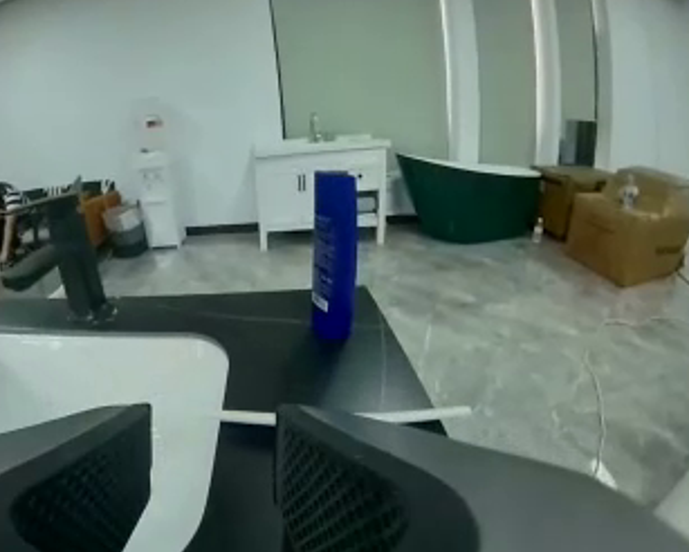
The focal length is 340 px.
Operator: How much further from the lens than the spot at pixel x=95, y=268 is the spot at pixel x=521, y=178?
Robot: 7.4 ft
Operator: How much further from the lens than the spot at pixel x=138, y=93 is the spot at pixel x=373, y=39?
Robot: 1.1 ft
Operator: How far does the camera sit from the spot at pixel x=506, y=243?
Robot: 9.2 ft
